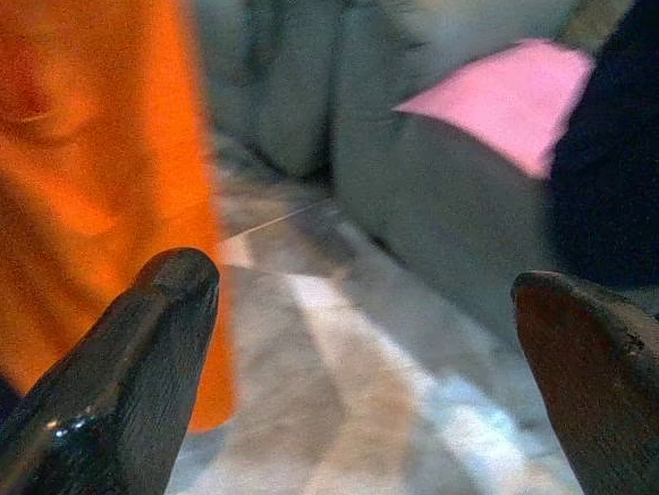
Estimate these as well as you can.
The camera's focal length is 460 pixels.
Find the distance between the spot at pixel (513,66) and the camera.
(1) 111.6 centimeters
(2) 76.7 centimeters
2
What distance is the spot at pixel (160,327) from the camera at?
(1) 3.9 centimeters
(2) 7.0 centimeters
2
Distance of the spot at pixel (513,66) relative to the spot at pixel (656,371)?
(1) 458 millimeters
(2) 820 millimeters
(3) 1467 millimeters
2
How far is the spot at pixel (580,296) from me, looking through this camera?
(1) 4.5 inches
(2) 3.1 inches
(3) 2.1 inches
2
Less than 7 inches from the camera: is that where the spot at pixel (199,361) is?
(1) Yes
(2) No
1
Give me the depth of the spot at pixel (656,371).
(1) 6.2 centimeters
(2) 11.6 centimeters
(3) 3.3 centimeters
1
